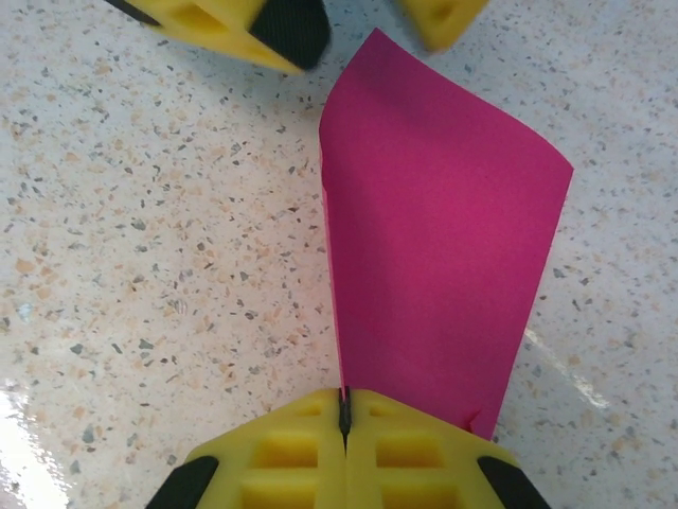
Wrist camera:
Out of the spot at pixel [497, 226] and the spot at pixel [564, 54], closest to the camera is the spot at pixel [497, 226].
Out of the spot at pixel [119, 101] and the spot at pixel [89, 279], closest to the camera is the spot at pixel [89, 279].
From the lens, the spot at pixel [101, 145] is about 0.14 metres away.
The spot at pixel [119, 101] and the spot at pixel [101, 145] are 0.02 metres apart.
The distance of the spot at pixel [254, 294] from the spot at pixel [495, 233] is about 0.08 metres.
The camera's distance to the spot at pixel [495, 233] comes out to 0.14 metres.
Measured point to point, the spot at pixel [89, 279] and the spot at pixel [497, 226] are 0.13 metres apart.
